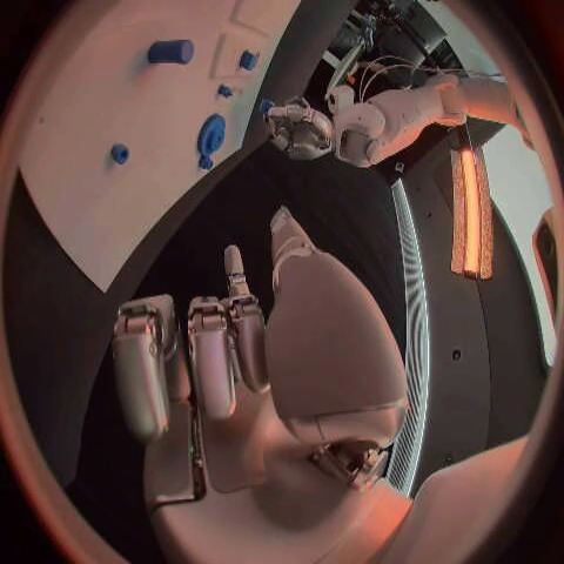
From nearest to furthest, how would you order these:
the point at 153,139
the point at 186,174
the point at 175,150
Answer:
the point at 153,139
the point at 175,150
the point at 186,174

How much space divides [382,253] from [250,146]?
1.393 m

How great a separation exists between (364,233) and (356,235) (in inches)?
6.13

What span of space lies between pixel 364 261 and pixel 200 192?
115.8 cm

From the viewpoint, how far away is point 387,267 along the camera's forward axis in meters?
1.262

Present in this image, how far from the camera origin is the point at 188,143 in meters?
0.175

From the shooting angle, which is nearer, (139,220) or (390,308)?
(139,220)

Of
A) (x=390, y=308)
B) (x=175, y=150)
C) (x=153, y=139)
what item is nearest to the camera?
(x=153, y=139)

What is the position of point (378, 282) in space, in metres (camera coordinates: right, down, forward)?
(0.806, 0.004, 1.117)

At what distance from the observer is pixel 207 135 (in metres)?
0.189

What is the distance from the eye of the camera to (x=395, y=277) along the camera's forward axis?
1292 mm

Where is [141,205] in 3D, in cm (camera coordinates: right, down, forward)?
(-17.6, -8.0, 15.2)

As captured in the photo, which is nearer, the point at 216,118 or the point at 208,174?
the point at 216,118

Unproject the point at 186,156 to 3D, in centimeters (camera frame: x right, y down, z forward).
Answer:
(-13.7, -15.1, 18.8)

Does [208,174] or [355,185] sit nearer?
[208,174]

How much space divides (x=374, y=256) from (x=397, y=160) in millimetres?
2458

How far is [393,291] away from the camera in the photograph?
1190mm

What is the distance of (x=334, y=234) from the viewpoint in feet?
3.394

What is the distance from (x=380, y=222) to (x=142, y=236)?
1.940m

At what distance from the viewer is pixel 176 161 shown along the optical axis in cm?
17.5

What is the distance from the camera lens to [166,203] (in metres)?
0.204

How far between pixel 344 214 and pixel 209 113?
1.230 meters

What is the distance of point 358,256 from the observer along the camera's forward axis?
1087 mm
